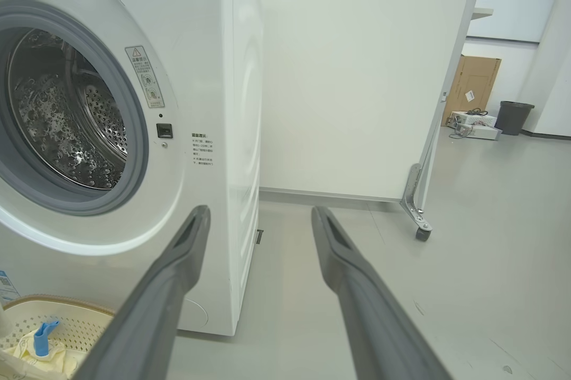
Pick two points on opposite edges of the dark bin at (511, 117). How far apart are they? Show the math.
True size ~ 26.1 cm
Edges: (498, 114), (525, 121)
Size in pixels = sqrt((525 - 498)**2 + (121 - 114)**2) = 28 px
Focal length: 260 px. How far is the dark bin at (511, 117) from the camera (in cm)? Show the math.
Distance from the camera = focal length * true size / size in pixels = 260 * 26.1 / 28 = 242.4 cm
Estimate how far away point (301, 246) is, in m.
0.743
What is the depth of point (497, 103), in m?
2.512
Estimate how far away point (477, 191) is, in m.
1.109
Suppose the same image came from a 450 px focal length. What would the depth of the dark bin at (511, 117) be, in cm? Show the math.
Distance from the camera = focal length * true size / size in pixels = 450 * 26.1 / 28 = 419.5 cm
